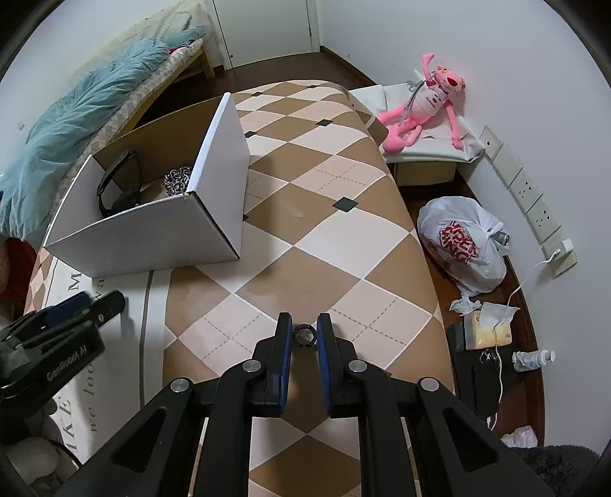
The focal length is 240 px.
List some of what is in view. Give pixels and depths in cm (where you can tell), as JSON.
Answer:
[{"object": "pink plush toy", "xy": [423, 103], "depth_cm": 53.0}, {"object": "plastic bag", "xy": [461, 245], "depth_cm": 42.8}, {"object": "box", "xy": [153, 229], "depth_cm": 11.6}, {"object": "teal blanket", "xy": [76, 115]}]

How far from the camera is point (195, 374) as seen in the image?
0.411 feet

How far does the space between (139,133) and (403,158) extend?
578 mm

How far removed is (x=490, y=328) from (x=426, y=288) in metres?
0.471

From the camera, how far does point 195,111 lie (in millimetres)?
158

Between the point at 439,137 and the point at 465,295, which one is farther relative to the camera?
the point at 439,137

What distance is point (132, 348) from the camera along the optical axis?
13.5 centimetres

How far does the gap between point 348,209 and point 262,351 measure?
0.119 meters

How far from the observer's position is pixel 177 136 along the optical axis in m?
0.175

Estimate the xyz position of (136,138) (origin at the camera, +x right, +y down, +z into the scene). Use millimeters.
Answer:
(-162, -118, 164)

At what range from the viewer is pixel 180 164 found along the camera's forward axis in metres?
0.204

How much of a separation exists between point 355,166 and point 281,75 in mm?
1738

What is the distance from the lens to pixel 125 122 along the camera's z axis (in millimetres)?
515

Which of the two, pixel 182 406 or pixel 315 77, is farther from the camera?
pixel 315 77

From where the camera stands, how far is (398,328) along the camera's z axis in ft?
0.413

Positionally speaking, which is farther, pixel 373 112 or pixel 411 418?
pixel 373 112

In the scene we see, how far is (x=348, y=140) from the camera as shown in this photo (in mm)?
204

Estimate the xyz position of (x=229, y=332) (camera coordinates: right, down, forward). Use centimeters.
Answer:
(-4.6, 4.5, 13.6)
